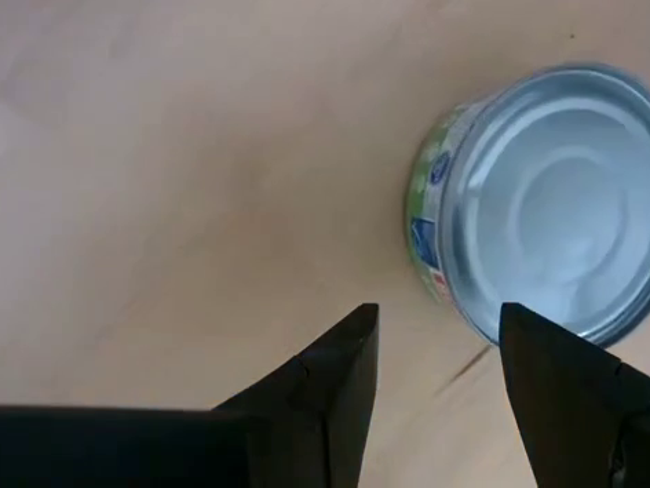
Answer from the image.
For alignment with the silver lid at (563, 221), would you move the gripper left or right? From what I can see, right.
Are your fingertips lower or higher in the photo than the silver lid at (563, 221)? In the photo, the fingertips appear lower than the silver lid at (563, 221).
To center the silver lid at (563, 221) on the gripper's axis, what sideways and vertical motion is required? It's 1.5in to the right and 0.8in up in the gripper's frame.
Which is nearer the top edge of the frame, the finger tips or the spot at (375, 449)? The finger tips are closer to the top edge than the spot at (375, 449).
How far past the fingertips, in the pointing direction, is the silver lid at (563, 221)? Around 0.7in to go.
